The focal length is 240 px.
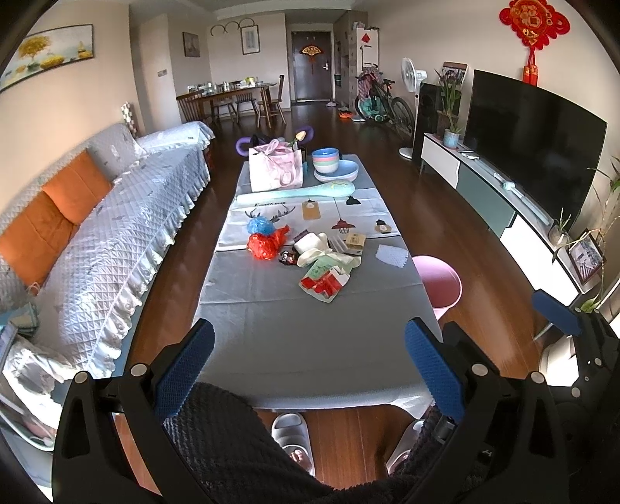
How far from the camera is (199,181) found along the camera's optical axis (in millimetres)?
1703

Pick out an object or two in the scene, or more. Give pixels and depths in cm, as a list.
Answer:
- pink bag (276,171): 82.1 cm
- grey-clothed worktop (310,341): 48.4 cm
- red plastic bag (267,244): 63.3 cm
- blue plastic bag (262,226): 69.5 cm
- white patterned napkin (392,255): 63.6 cm
- red-and-white wrapper (324,285): 56.7 cm

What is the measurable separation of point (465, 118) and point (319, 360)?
2093 mm

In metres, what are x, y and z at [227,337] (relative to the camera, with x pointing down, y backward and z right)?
(0.190, -0.492, -0.186)

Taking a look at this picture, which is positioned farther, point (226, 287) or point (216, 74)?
point (216, 74)

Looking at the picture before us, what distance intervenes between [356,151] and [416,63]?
1.445 metres

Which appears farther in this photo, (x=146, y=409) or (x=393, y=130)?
(x=393, y=130)

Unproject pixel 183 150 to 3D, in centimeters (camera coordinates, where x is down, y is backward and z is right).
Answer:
(-79.4, -153.9, -98.7)

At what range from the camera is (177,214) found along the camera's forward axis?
1.339m

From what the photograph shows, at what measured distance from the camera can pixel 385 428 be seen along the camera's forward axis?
62.1cm

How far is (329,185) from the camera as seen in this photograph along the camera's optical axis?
2.868ft

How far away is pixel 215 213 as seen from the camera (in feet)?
5.256

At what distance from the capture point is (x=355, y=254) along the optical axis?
0.669 m

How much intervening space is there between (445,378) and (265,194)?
894 millimetres

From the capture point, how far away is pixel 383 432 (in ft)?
2.004

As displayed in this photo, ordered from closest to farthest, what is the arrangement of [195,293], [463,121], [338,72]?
[195,293] → [463,121] → [338,72]

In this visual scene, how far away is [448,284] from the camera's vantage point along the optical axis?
78.5 cm

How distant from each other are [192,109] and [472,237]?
3759mm
